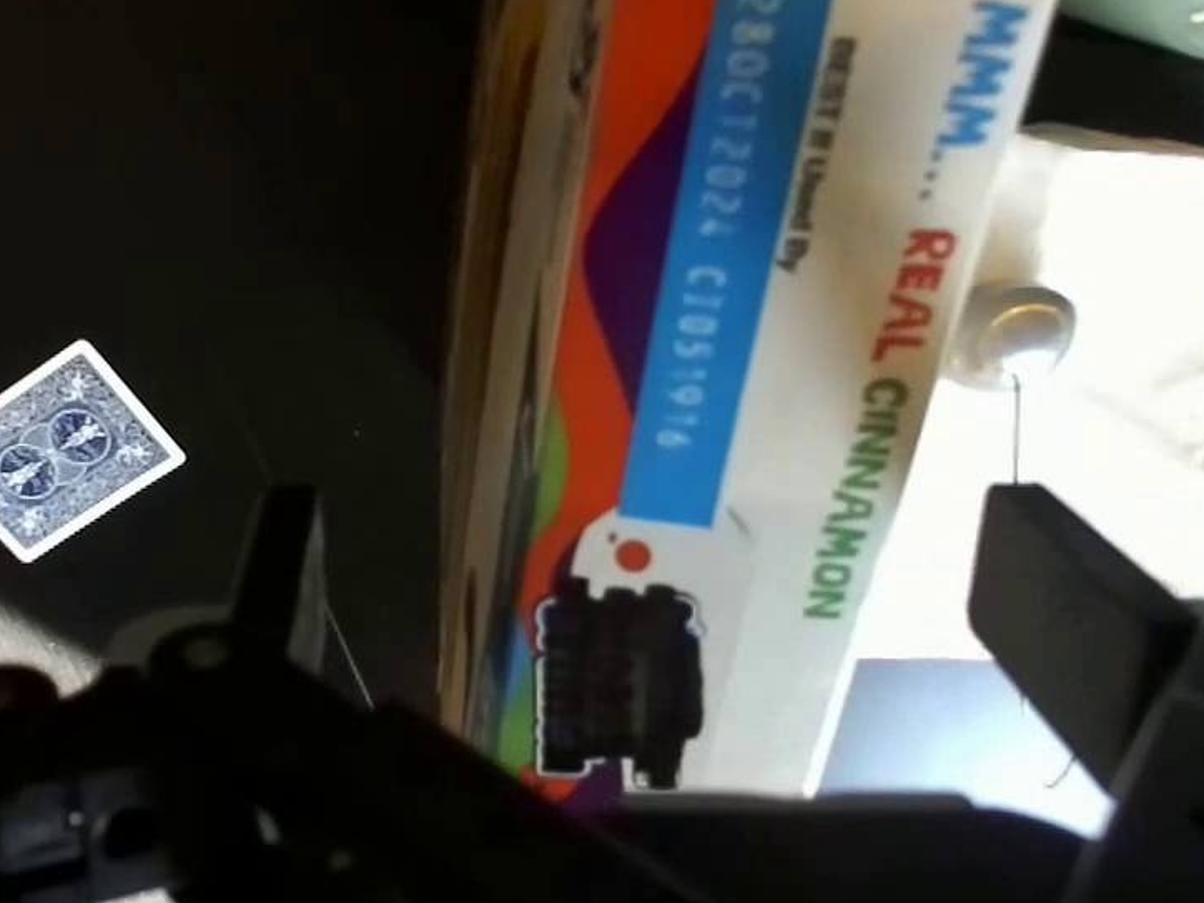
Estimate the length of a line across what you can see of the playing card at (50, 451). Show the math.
Physical size ≈ 6.4 cm
Edge pixels: (7, 389), (97, 518)
Size in pixels = sqrt((97 - 7)^2 + (518 - 389)^2) = 157 px
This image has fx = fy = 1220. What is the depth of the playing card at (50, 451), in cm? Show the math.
Depth = focal length * physical size / size in pixels = 1220 * 6.4 / 157 = 49.7 cm
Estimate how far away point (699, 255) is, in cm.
14.3
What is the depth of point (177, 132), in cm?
43.3
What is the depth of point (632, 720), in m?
0.172
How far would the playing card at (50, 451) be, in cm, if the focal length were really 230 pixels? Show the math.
Depth = focal length * physical size / size in pixels = 230 * 6.4 / 157 = 9.4 cm
